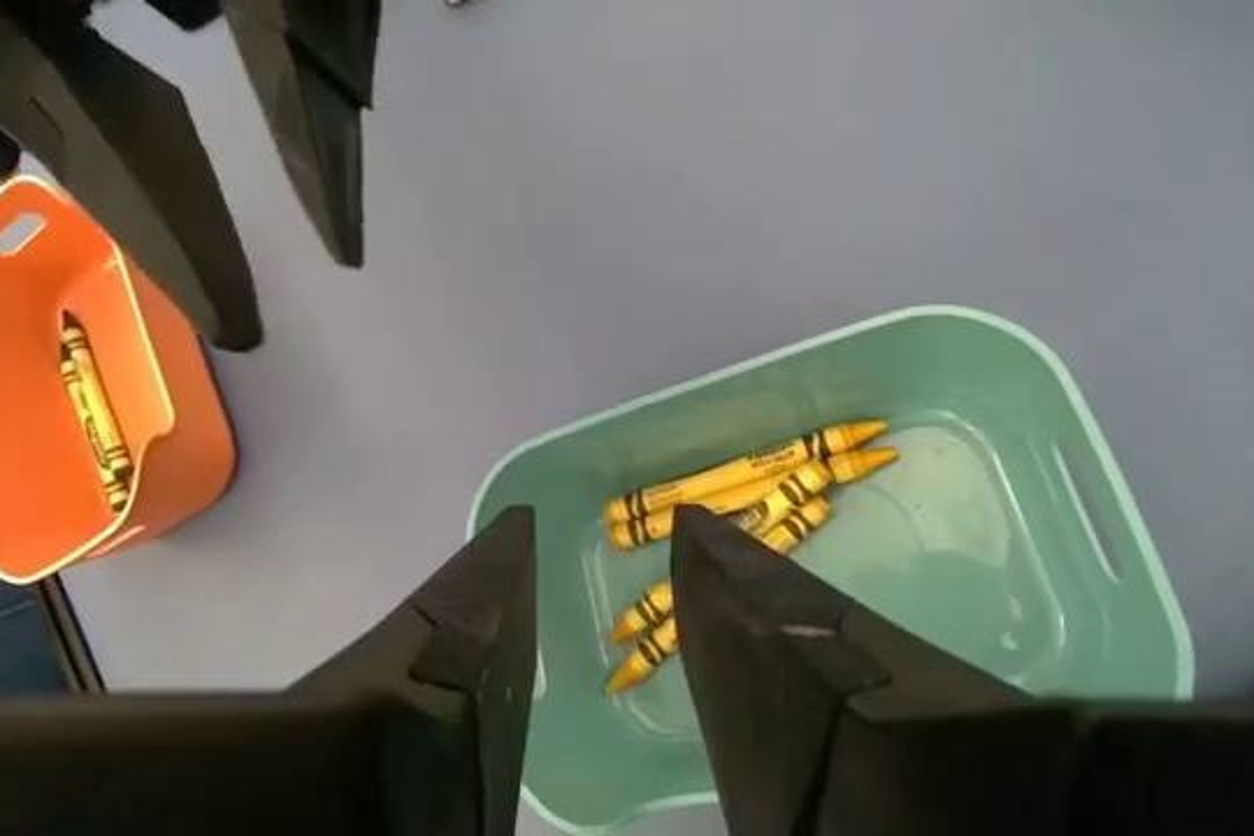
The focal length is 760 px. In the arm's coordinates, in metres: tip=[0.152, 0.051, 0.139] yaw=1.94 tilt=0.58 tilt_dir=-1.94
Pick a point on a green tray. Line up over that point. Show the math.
Green tray: pixel (985, 542)
Going straight down, the gripper lands at: (768, 481)
Error right in the picture ~ 0.059 m
Error up in the picture ~ -0.016 m
Picture right, in the arm's axes = (cos(yaw), sin(yaw)) = (cos(1.94), sin(1.94)) = (-0.361, 0.933)
Picture up, in the arm's axes = (-sin(yaw), cos(yaw)) = (-0.933, -0.361)
Move = error right * picture right + error up * picture up = 0.059 * (-0.361, 0.933) + (-0.016) * (-0.933, -0.361) = (-0.006, 0.061) m
New position = tip + move = (0.152, 0.051) + (-0.006, 0.061) = (0.146, 0.112) m
Distance to move = sqrt((-0.006)**2 + 0.061**2) = 0.061 m
Lined up before moving (within 0.02 m)? 0.061 >= 0.02, so no
